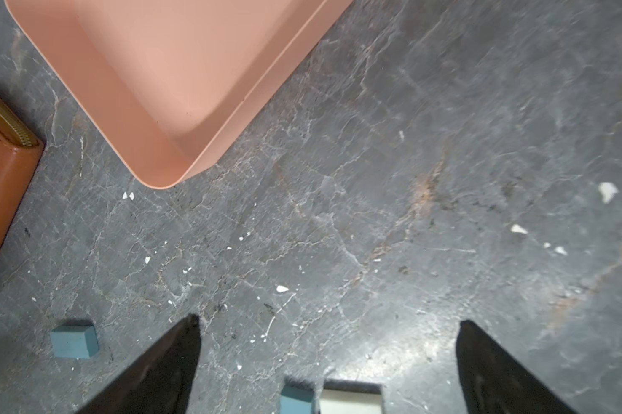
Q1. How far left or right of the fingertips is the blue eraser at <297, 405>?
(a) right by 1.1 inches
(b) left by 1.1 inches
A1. b

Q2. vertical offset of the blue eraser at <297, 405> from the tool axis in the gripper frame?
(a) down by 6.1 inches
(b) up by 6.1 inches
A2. a

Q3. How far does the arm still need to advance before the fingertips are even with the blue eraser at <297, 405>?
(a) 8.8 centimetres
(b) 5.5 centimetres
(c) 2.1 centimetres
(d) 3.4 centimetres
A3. b

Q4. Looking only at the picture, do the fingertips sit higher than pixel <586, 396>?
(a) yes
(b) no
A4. a

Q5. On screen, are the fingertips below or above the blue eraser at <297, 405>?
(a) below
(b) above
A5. b

